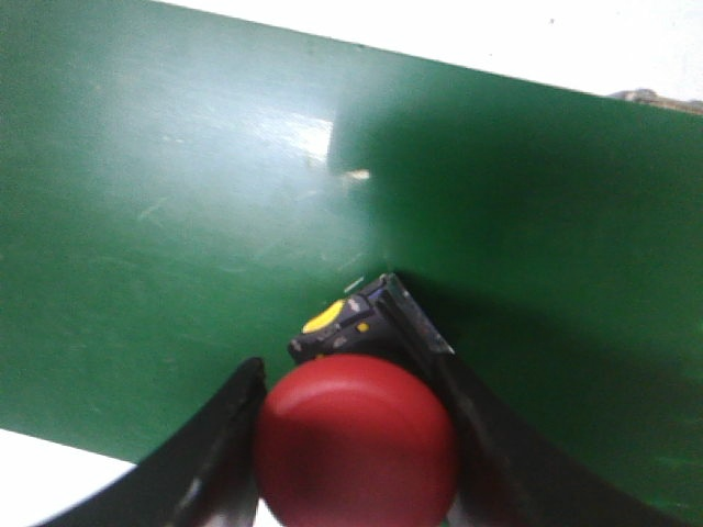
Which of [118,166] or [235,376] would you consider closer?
[235,376]

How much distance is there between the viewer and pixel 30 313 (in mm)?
181

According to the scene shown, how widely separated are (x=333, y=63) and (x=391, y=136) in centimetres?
2.7

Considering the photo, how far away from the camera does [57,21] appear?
16.4cm

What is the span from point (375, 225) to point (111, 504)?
114mm

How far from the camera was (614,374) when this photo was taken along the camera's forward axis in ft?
0.55

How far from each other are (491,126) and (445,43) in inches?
3.00

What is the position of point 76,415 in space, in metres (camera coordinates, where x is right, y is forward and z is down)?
(-0.092, 0.185, 0.056)

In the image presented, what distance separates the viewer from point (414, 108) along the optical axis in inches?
6.30

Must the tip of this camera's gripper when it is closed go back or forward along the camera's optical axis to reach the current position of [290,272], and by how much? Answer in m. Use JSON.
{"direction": "forward", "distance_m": 0.055}

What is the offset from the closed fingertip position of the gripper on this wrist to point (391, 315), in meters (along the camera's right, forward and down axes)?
(0.007, 0.009, -0.017)

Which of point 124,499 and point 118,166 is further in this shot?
point 118,166

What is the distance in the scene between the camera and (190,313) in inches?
6.94

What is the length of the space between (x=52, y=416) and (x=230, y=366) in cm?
6.5

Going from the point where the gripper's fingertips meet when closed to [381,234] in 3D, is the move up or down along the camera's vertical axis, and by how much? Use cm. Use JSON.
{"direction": "up", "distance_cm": 3.7}

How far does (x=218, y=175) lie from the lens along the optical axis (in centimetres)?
16.8

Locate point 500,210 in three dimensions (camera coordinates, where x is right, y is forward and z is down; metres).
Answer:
(0.046, 0.163, -0.012)

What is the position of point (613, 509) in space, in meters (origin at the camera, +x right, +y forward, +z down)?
(0.031, 0.063, 0.030)

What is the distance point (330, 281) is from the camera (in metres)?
0.17

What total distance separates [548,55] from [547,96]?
0.07 metres

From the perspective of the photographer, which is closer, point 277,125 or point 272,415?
point 272,415

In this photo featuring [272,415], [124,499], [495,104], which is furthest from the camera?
[495,104]

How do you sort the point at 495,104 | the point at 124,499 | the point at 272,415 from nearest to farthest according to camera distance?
the point at 124,499 → the point at 272,415 → the point at 495,104

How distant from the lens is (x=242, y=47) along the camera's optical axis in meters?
0.16

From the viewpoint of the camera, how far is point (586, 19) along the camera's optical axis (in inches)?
8.45

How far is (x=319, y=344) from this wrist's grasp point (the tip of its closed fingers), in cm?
1.6
